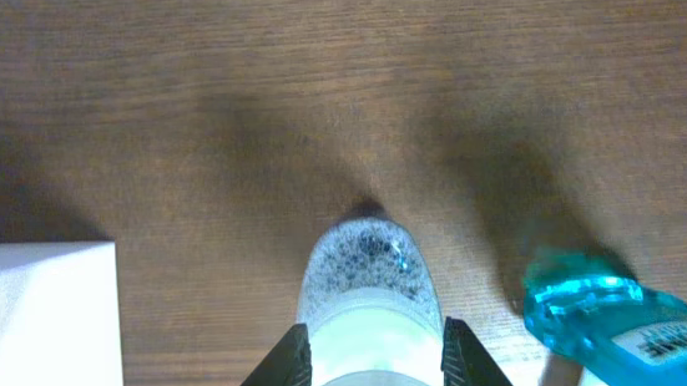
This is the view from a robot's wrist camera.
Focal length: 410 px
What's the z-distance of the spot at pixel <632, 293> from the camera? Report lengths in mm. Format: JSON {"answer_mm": 196}
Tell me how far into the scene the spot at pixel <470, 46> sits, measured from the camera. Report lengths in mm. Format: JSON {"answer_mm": 224}
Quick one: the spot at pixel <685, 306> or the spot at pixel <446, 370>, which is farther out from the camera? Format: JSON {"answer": "spot at pixel <685, 306>"}
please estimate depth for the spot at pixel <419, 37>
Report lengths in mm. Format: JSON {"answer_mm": 225}
